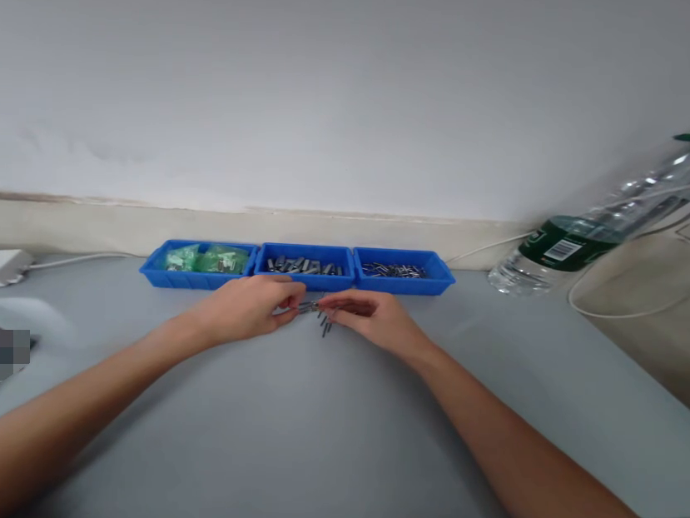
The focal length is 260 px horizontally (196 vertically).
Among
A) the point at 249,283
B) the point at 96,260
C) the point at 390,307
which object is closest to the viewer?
the point at 249,283

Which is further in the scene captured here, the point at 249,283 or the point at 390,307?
the point at 390,307

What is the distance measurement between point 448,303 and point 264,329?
33.3cm

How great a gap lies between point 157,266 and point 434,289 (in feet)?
1.38

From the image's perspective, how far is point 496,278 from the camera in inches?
20.03

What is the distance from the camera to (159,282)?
34.9 cm

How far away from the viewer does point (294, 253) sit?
0.43 metres

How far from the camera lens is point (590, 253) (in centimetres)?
39.0

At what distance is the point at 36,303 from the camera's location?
1.206 ft

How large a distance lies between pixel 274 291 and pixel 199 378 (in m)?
0.15

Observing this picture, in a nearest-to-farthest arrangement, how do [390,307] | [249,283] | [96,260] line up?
[249,283] → [390,307] → [96,260]

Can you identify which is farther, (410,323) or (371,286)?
(371,286)

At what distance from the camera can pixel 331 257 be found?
44.6cm

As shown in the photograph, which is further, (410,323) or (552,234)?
(552,234)

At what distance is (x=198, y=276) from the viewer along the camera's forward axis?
353 millimetres

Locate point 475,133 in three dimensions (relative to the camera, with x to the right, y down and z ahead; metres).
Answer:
(0.461, -0.596, 1.033)

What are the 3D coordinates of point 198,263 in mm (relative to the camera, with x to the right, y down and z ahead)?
(-212, 9, 358)

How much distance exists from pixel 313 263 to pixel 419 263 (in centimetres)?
19.1

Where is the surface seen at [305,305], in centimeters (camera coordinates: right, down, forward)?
(-5.7, 8.8, 37.1)

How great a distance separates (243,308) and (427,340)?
0.19 meters

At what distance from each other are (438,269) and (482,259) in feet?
0.36

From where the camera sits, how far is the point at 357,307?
35.4 cm

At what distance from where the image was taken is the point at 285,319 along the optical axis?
29.0 centimetres
